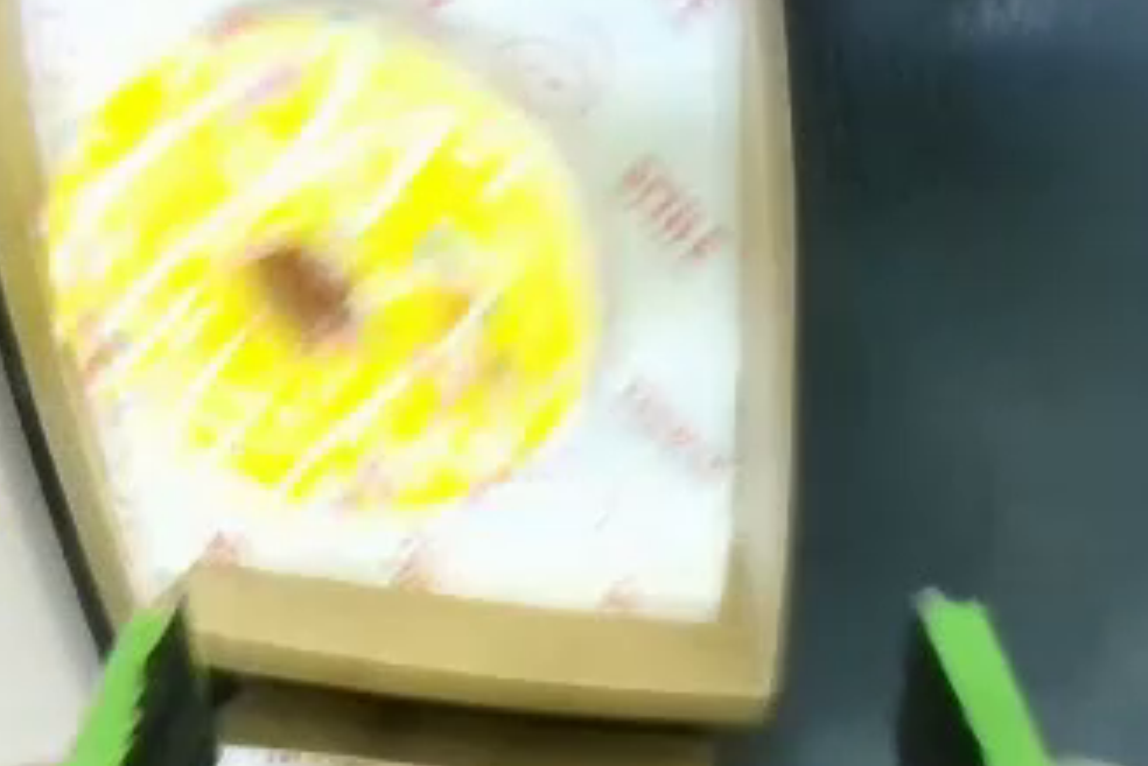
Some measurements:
Grasp planning: width of the yellow-iced donut located at (320, 243) in millimetres? Reply in plain English.

The width of the yellow-iced donut located at (320, 243) is 92 millimetres.

Find the distance between the box located at (351, 634) and the camera. I need it in millimetres. Reply in plain English.

The box located at (351, 634) is at a depth of 240 millimetres.

